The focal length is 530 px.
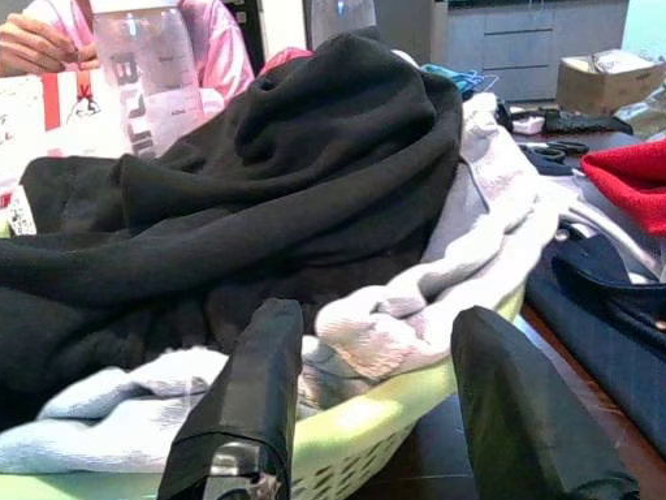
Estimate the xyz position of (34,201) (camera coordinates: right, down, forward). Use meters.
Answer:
(-0.181, -0.030, 0.320)

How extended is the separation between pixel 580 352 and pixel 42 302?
0.852ft

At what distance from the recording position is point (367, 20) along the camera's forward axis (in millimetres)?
630

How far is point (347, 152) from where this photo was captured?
226mm

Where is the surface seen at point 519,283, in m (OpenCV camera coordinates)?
(0.057, 0.010, 0.164)

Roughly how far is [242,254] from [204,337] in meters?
0.030

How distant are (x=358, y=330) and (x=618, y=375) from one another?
0.633ft

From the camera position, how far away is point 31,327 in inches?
5.74

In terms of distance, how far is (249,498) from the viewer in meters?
0.063

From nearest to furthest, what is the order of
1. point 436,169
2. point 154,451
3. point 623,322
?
point 154,451 → point 436,169 → point 623,322

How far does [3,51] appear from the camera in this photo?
0.708 metres

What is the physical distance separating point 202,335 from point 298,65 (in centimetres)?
13.4

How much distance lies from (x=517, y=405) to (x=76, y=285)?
12.9cm

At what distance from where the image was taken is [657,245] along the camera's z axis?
0.342 m

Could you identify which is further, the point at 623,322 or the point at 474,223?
the point at 623,322

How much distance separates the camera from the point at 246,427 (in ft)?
0.229

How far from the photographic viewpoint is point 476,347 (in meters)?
0.092

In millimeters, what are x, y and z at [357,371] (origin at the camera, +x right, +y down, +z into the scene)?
(6, 32, 142)

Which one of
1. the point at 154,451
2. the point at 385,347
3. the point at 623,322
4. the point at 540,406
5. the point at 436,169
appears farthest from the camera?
the point at 623,322

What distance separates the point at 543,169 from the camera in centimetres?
46.1

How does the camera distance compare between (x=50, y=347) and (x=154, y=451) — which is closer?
(x=154, y=451)

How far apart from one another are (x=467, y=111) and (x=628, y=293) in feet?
0.471
